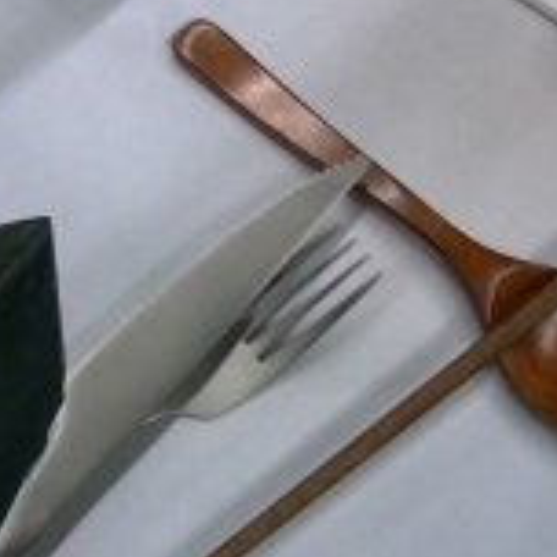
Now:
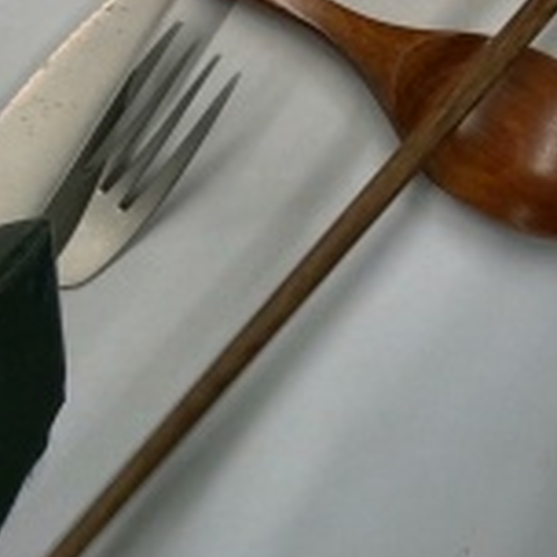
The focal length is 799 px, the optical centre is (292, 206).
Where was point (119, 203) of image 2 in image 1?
[257, 355]
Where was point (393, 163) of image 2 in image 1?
[485, 364]
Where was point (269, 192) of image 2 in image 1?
[375, 368]
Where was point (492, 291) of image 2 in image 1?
[547, 486]
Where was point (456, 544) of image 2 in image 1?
out of view
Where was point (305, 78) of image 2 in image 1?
[416, 279]
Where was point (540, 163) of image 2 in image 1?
out of view
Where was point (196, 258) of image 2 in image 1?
[308, 412]
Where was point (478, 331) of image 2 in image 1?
[531, 519]
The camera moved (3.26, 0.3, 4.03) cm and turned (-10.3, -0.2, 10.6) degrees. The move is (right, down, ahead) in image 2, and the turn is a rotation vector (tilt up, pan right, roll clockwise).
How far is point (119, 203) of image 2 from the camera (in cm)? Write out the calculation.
In image 1: (257, 355)
Lens distortion: small
Without the rotation = (257, 355) rotated by (10.3, 0.2, -10.6) degrees = (275, 214)
Disparity in x = 275 - 119 = 156 px
Pixels from centre = 275 - 292 = -17 px
Depth = (focal length * move right - pixels from centre * move ahead) / disparity = (799 * 3.26 - (-17) * 4.03) / 156 = (2604.74 - (-68.51)) / 156 = 2673.25 / 156 = 17.1 cm
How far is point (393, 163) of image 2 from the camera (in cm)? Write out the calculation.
In image 1: (485, 364)
Lens distortion: small
Without the rotation = (485, 364) rotated by (10.3, 0.2, -10.6) degrees = (497, 182)
Disparity in x = 497 - 393 = 104 px
Pixels from centre = 497 - 292 = 205 px
Depth = (focal length * move right - pixels from centre * move ahead) / disparity = (799 * 3.26 - 205 * 4.03) / 104 = (2604.74 - 826.15) / 104 = 1778.59 / 104 = 17.1 cm
